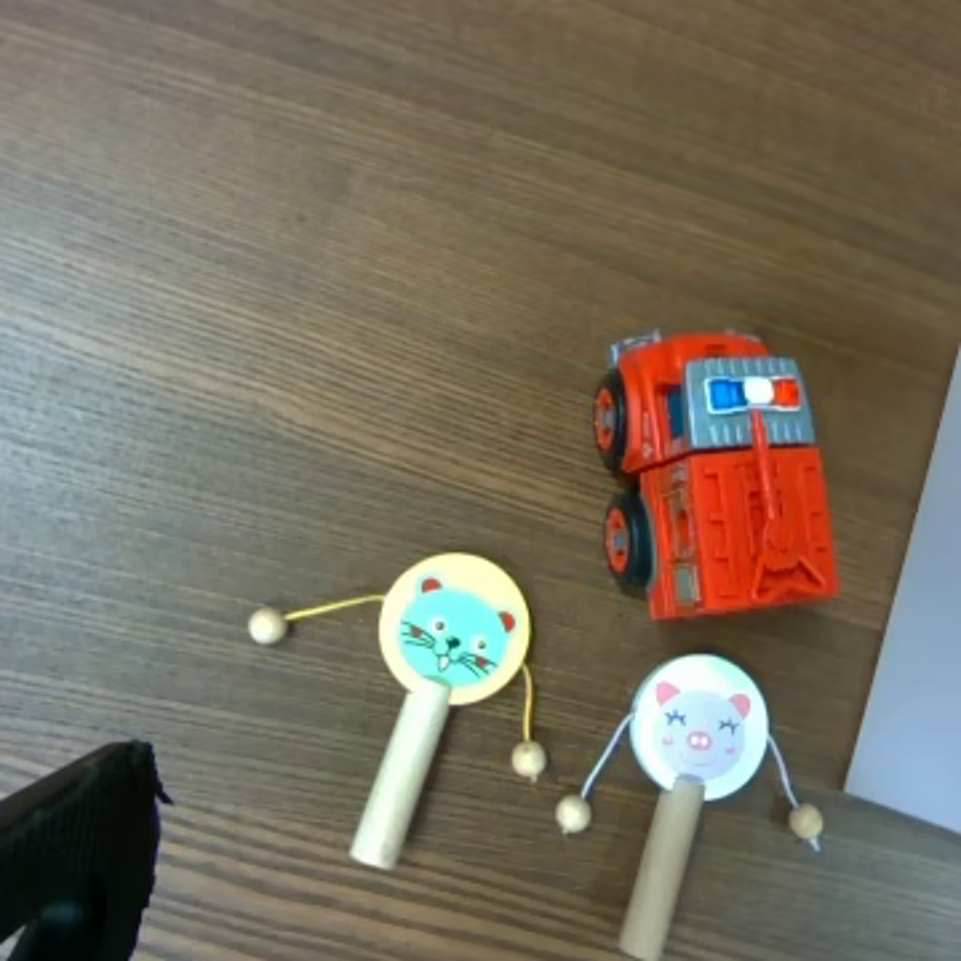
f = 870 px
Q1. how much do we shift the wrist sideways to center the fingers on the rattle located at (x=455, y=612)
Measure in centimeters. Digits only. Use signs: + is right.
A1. -4.0

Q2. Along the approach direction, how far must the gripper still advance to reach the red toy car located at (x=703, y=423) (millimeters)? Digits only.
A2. 169

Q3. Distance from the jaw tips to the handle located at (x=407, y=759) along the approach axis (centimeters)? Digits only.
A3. 13.6

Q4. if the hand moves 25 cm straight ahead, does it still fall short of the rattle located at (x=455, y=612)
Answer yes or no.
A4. No.

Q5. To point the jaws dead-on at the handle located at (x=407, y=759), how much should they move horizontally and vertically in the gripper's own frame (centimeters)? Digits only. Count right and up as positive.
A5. -5.3, -12.7

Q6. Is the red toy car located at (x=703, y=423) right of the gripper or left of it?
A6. right

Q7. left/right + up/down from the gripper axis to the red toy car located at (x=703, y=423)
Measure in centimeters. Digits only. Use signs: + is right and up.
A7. 3.8, -2.6

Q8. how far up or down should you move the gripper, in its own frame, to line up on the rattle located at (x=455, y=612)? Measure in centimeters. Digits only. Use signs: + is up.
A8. -9.4

